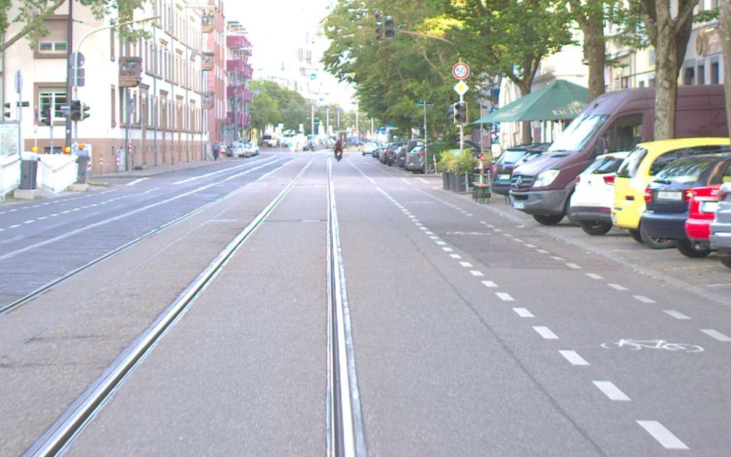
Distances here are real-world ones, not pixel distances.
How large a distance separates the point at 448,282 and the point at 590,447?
40.9 feet

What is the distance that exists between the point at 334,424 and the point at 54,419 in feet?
5.11

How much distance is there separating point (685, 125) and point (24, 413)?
1060 inches

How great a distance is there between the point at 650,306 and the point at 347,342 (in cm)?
502

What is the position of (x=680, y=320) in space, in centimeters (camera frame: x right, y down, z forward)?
(283, 82, 1890)

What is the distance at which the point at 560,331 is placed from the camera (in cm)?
1748

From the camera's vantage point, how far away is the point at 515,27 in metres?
58.5

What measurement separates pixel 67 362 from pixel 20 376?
0.88m

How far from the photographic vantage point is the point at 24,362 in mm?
14771

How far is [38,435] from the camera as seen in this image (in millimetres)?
11074

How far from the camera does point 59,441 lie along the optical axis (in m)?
10.7

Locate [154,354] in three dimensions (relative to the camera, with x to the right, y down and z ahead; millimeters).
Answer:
(-1518, 906, 15210)

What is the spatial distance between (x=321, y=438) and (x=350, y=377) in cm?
303

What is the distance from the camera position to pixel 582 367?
48.2 feet

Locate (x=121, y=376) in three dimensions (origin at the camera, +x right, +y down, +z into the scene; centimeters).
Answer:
(-161, 96, 1386)

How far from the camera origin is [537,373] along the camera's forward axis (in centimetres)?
1438

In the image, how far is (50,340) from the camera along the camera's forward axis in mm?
16423

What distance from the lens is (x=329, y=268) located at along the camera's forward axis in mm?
25535
